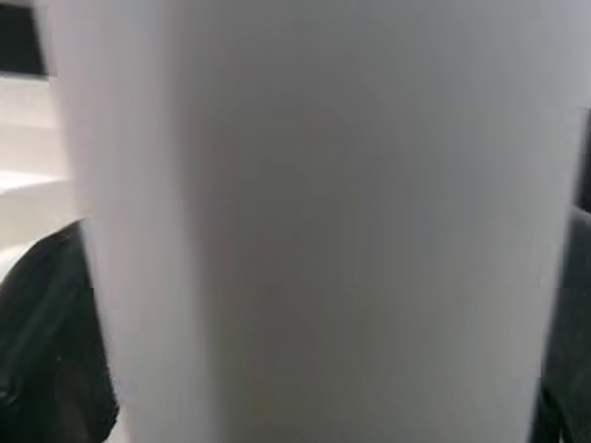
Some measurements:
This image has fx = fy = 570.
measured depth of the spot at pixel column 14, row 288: 0.067 m.
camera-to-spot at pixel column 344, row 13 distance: 0.042 m.
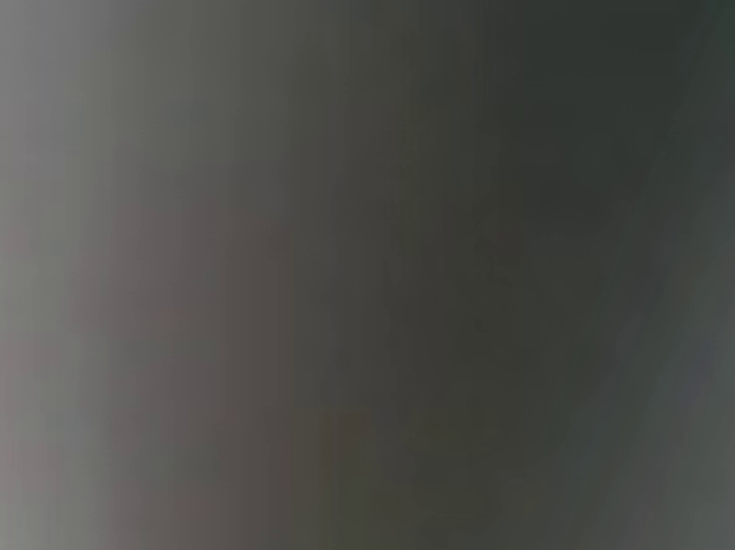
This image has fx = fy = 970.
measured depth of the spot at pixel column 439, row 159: 0.045 m.
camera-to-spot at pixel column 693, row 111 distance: 0.045 m.
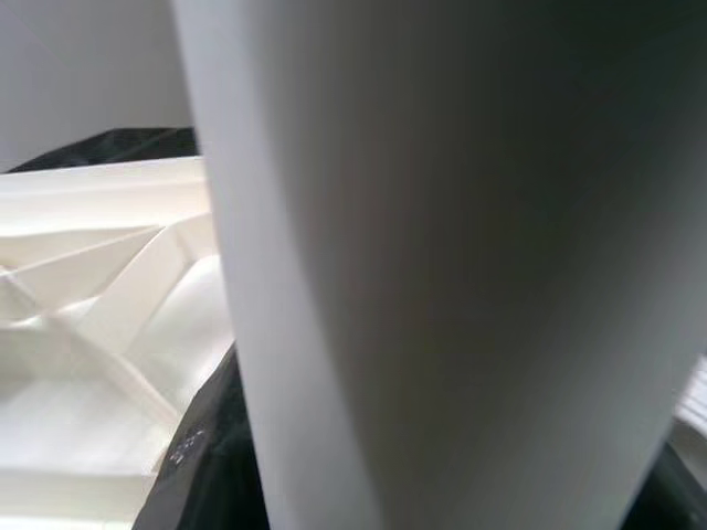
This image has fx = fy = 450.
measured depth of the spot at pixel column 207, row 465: 0.061 m.
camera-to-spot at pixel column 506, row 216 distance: 0.047 m.
